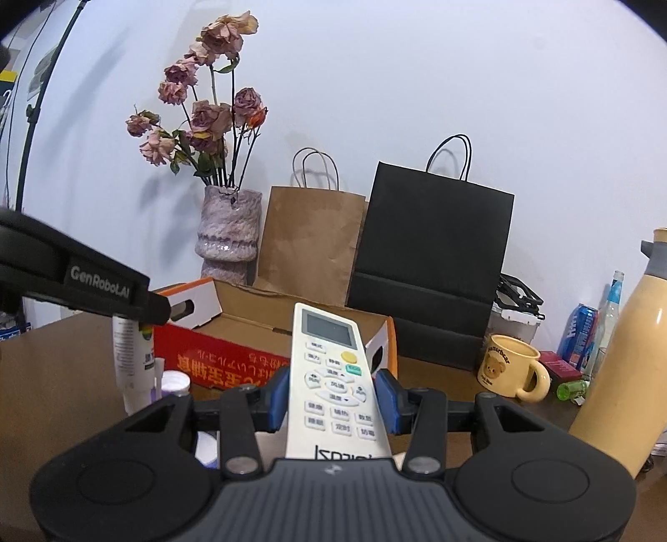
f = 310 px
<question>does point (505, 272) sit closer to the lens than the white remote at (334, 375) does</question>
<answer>no</answer>
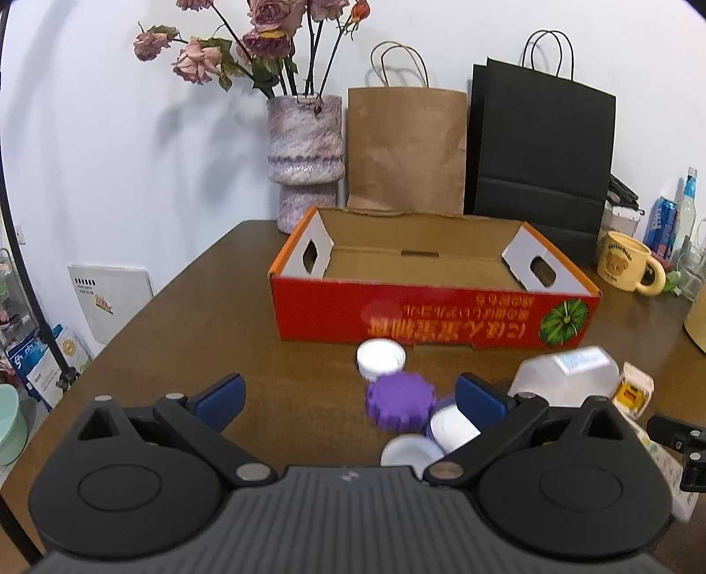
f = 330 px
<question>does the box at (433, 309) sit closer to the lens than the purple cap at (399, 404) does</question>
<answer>no</answer>
